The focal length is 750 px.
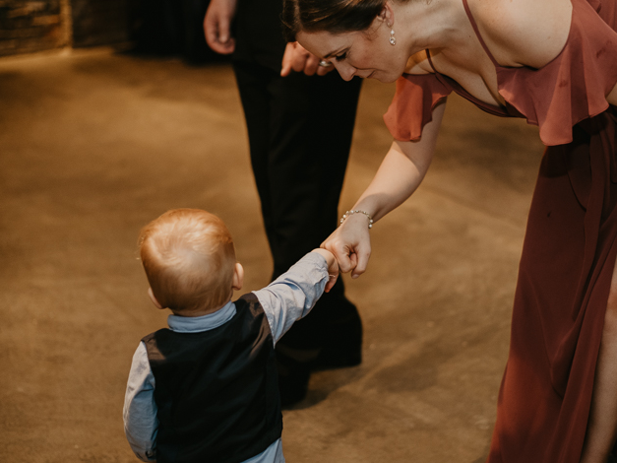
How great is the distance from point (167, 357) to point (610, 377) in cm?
96

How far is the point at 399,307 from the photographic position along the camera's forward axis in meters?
2.86

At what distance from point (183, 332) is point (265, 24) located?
1.09m

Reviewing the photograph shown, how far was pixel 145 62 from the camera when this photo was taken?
5.91 m

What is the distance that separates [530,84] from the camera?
4.68 feet

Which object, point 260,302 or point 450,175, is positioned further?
point 450,175

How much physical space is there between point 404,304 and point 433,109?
1243 mm

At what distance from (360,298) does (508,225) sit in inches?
37.5

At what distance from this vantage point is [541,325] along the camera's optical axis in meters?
1.70

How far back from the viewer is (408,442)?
2178 mm

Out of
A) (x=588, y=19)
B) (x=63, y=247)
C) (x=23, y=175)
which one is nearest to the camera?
(x=588, y=19)

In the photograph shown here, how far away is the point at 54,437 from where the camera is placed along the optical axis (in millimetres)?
2188

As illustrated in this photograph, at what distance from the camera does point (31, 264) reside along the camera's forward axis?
312 cm

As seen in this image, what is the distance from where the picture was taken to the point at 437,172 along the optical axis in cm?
404

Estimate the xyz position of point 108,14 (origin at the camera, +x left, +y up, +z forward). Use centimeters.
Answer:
(161, 175, 619)

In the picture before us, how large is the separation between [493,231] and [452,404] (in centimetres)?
125

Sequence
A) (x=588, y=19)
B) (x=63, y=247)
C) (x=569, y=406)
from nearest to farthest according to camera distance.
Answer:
(x=588, y=19) < (x=569, y=406) < (x=63, y=247)

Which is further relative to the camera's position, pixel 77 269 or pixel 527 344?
pixel 77 269

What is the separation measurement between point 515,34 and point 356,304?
166cm

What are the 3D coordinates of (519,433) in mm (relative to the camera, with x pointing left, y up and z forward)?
(-496, -477, 1755)

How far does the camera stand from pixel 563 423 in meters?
1.64

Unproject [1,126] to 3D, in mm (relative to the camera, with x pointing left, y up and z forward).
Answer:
(1800, 614, 4513)

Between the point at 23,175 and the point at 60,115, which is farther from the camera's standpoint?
the point at 60,115
